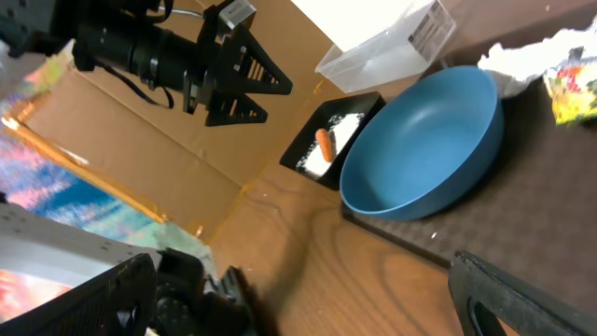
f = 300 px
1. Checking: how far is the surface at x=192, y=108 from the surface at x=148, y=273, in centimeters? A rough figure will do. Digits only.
26
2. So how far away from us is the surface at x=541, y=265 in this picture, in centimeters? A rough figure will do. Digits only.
20
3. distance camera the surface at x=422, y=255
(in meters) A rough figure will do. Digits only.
0.29
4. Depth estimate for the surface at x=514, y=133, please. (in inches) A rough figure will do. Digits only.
11
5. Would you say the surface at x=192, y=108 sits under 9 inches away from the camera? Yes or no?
no
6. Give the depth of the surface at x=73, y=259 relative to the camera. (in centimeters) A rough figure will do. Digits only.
35
